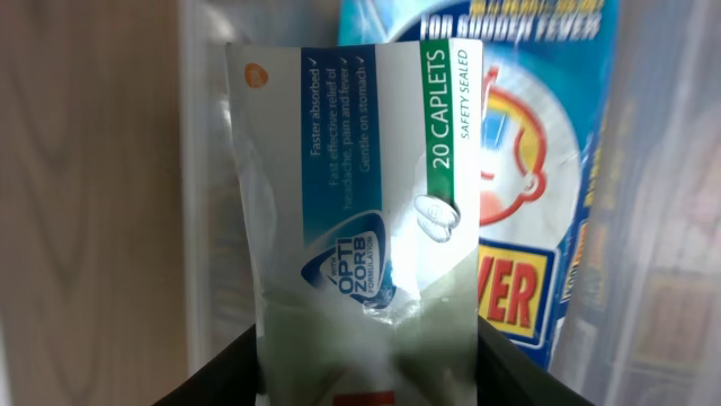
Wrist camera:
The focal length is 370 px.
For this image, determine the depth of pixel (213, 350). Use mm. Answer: About 237 mm.
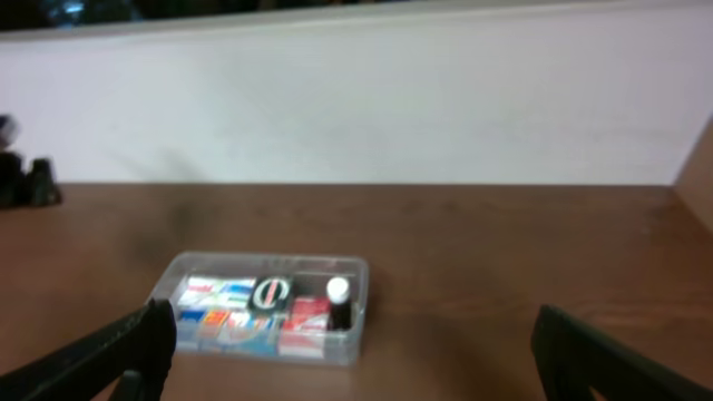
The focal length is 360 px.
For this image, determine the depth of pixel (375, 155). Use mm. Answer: About 809 mm.
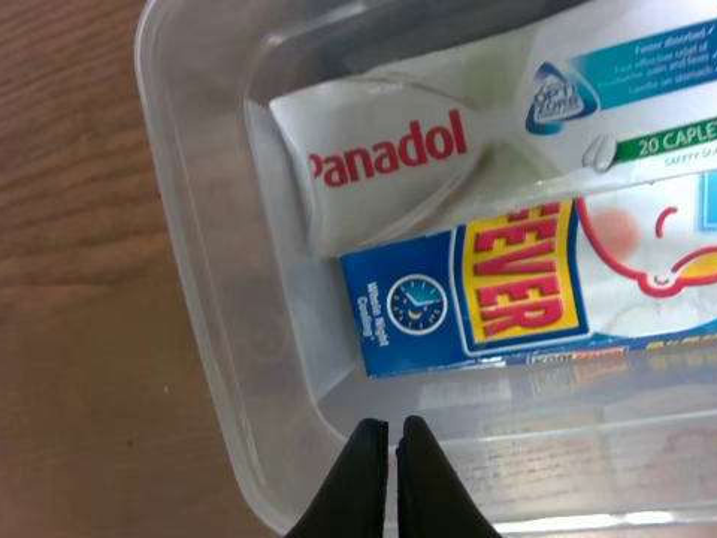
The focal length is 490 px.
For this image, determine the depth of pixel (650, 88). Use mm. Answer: About 140 mm.
